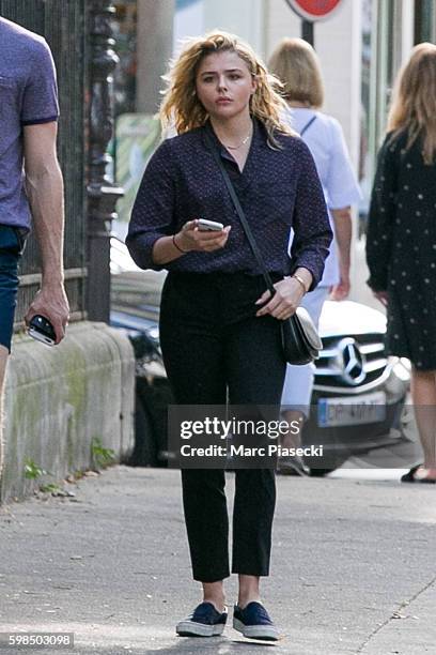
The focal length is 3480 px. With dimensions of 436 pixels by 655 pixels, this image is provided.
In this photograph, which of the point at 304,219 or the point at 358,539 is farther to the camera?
the point at 358,539

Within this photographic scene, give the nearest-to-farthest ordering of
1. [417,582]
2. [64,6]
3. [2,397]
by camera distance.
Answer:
[2,397] → [417,582] → [64,6]

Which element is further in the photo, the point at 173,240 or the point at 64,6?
the point at 64,6

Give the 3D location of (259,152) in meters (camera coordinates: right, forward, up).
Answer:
(0.12, 10.19, 0.51)

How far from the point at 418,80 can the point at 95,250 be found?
1.99 meters

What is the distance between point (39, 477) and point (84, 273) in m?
2.62

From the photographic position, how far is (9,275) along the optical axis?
908 cm

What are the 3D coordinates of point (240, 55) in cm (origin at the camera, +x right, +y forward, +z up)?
(7, 1020, 80)

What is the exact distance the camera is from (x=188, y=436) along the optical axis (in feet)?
36.4

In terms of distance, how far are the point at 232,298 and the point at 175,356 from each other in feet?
0.82

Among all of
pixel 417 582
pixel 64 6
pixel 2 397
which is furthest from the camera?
pixel 64 6

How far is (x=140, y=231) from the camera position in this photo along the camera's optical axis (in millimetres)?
10160

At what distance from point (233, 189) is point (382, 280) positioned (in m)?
6.79

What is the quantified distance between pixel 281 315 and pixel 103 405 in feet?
21.9

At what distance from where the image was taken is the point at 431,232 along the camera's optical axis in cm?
1634

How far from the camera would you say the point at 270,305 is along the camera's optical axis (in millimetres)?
9959

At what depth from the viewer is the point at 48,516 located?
1402cm

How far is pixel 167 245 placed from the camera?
32.5 ft

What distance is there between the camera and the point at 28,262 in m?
15.0

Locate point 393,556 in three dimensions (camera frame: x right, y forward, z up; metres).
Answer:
(0.65, 12.83, -0.84)

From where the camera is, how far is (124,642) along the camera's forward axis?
969cm

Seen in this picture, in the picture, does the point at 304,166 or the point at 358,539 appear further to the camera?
the point at 358,539

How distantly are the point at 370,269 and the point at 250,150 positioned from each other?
663 cm
